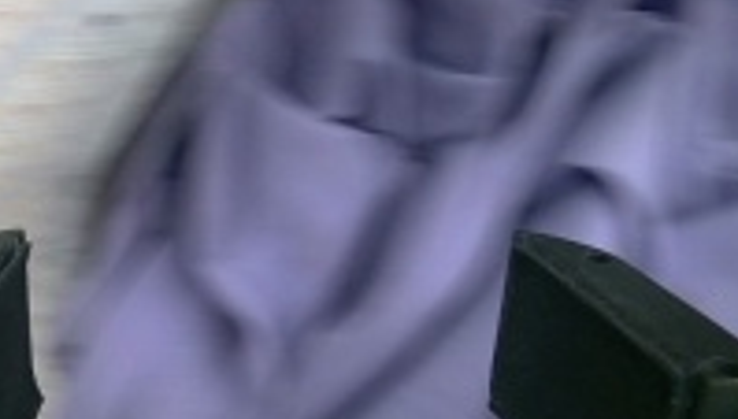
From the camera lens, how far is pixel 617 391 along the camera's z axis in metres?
0.080

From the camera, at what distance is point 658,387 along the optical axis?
0.074 metres

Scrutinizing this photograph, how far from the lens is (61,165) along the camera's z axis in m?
0.181

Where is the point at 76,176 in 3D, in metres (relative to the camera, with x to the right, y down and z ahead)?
(-0.068, -0.008, 0.180)

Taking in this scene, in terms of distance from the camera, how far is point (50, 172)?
0.587ft

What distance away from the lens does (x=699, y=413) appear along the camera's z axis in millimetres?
71

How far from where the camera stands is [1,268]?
0.088m

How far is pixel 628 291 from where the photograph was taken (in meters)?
0.088

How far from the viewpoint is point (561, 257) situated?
9.7cm

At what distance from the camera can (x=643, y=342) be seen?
0.077 meters
